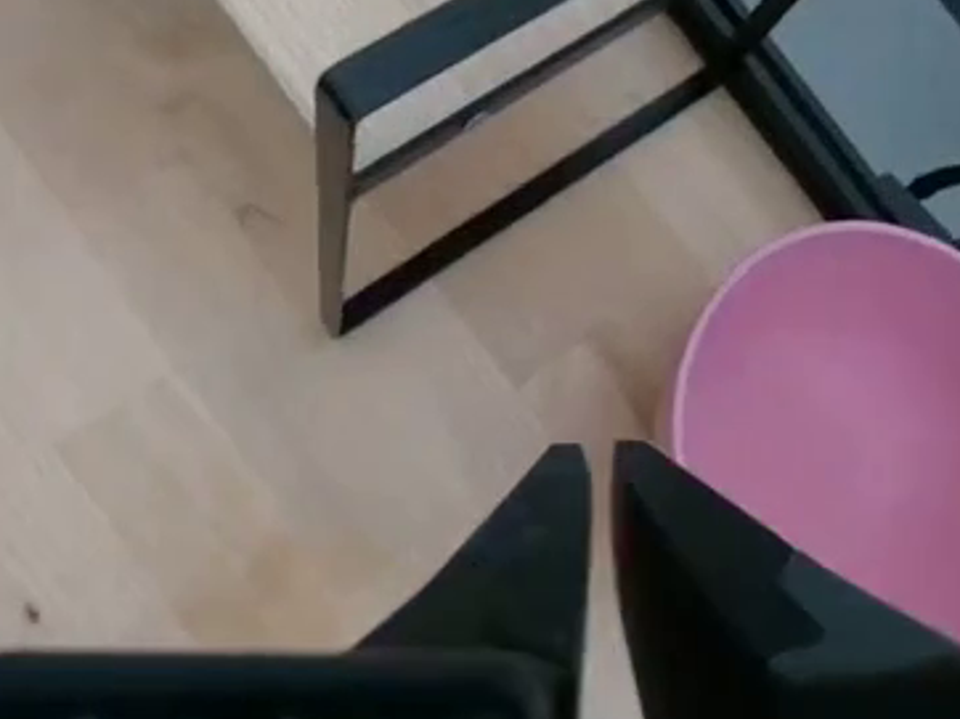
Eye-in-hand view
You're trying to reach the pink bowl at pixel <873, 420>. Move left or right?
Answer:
Right.
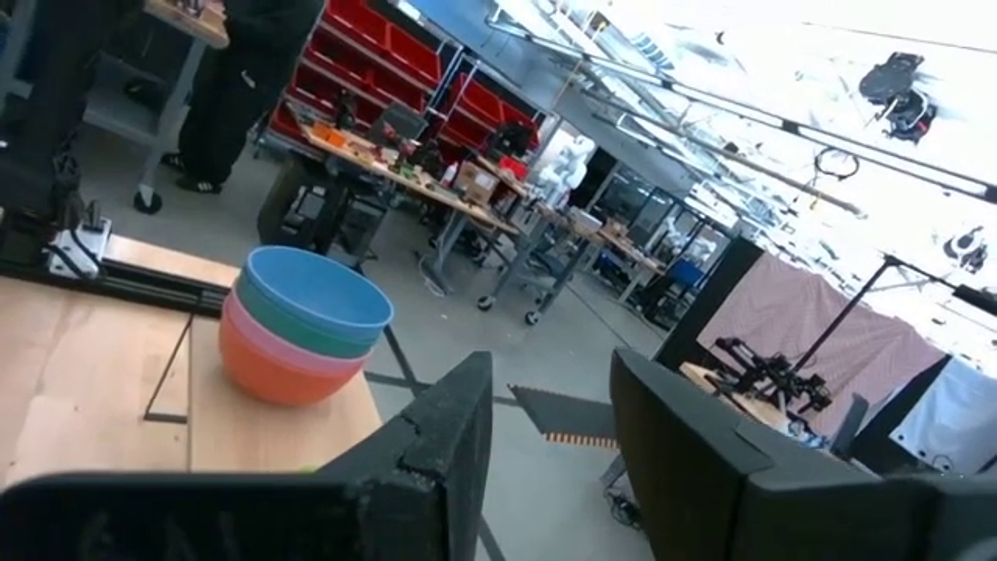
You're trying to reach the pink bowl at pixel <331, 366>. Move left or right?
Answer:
Left.
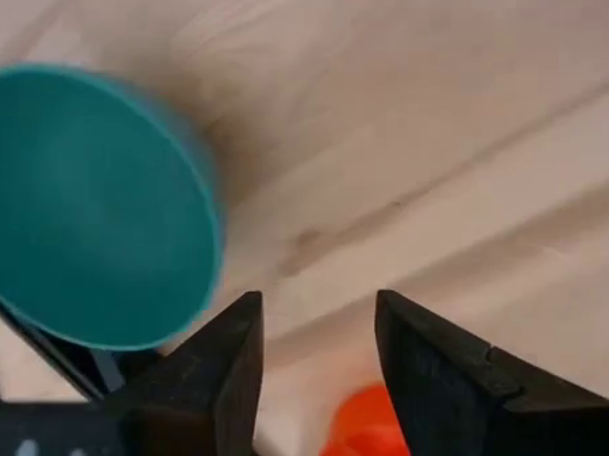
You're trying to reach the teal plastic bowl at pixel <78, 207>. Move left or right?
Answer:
Left.
